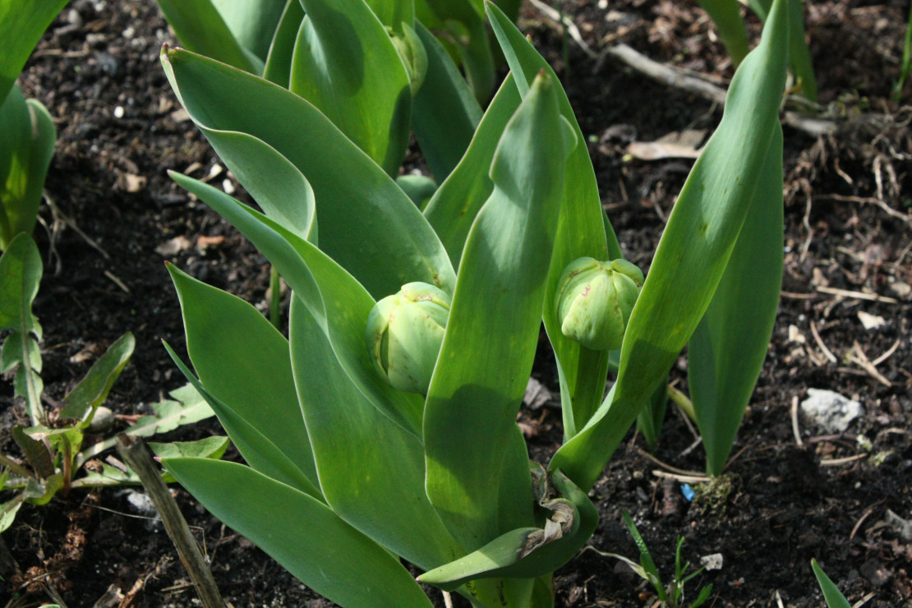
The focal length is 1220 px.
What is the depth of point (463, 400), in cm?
47.5
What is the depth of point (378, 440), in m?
0.541
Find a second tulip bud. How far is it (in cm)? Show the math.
Location: (407, 335)
Edges: (397, 388), (420, 283)
Size in pixels = √((420 - 397)² + (388 - 283)²) = 107 px
Actual size ≈ 4.2 cm
Depth = focal length · actual size / size in pixels = 1220 · 4.2 / 107 = 47.9 cm
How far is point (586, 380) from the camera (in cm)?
56.7
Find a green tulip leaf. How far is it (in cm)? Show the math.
Location: (486, 315)
Edges: (461, 541), (541, 77)
Size in pixels = √((541 - 461)² + (541 - 77)²) = 471 px
Actual size ≈ 17.8 cm
Depth = focal length · actual size / size in pixels = 1220 · 17.8 / 471 = 46.1 cm
